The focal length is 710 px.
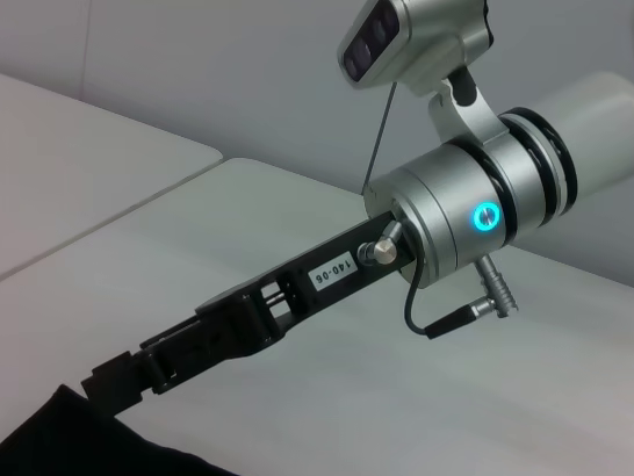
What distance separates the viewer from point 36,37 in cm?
86.5

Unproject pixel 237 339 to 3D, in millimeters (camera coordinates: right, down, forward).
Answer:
(-35, 45, 315)

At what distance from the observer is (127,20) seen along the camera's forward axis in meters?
0.829

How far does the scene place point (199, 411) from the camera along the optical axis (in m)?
0.403

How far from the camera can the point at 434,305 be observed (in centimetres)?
59.5

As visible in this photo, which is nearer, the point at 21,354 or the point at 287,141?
the point at 21,354

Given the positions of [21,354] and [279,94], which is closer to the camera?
[21,354]

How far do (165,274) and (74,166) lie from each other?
0.681 feet

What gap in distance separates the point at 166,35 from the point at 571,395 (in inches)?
23.14

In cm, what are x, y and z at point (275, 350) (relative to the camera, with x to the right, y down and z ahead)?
(-2.8, 7.6, 47.7)

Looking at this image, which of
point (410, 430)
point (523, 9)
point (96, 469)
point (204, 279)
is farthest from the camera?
point (523, 9)

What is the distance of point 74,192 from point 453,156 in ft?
1.296

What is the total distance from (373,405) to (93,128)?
0.499 m

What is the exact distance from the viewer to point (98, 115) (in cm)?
82.9

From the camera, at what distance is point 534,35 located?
72.7 cm

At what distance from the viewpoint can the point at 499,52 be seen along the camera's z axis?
29.18 inches

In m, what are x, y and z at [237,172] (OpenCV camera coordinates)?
(-0.087, -0.072, 0.774)

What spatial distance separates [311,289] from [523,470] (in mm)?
198

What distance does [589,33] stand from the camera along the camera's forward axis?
0.715 metres

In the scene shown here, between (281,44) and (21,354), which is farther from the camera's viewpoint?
(281,44)

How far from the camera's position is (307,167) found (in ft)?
2.748

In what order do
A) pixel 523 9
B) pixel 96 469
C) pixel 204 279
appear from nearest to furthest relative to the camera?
pixel 96 469, pixel 204 279, pixel 523 9

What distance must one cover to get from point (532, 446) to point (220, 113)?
21.41 inches
